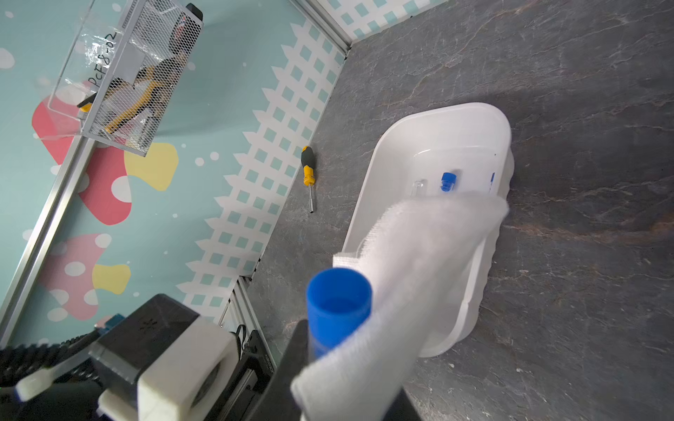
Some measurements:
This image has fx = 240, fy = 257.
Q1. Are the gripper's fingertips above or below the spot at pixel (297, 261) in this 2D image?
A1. Below.

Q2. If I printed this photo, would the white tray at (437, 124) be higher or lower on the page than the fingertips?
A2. Higher.

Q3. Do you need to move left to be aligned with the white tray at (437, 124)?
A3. No.

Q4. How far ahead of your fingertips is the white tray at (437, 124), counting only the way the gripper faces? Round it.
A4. 24 centimeters.

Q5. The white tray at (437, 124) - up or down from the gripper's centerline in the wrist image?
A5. Up.

